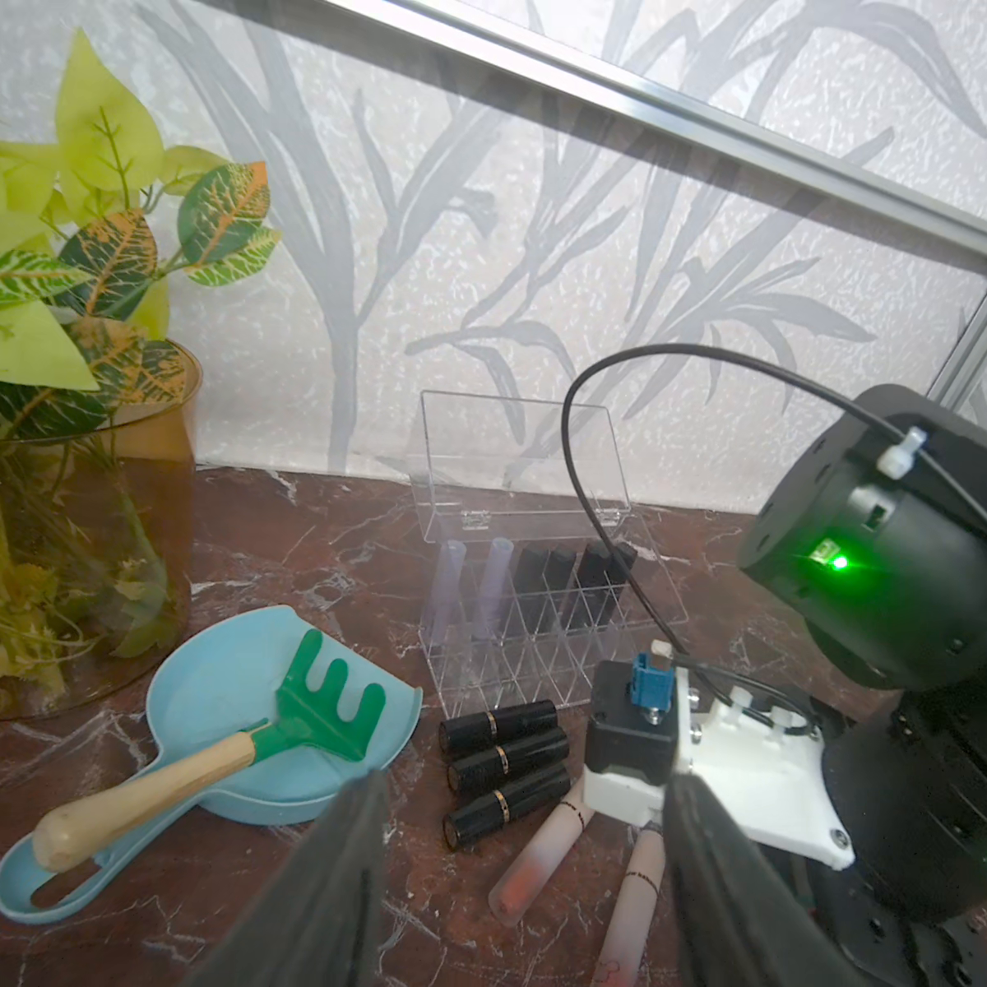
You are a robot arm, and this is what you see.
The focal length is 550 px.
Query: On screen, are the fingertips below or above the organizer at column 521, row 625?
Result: The fingertips appear below the organizer at column 521, row 625 in the frame.
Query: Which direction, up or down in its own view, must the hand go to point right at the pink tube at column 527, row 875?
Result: In image space, the end effector points at the pink tube at column 527, row 875 after moving down.
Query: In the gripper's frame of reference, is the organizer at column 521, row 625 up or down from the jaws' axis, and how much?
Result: The up/down move of the end effector in its own frame that lines it up with the organizer at column 521, row 625 is 18.8 centimeters down.
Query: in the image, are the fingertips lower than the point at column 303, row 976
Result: No.
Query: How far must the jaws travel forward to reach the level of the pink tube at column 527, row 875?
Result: For the fingertips to be even with the pink tube at column 527, row 875, the arm must advance 10.9 centimeters.
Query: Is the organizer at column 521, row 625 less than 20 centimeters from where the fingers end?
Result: no
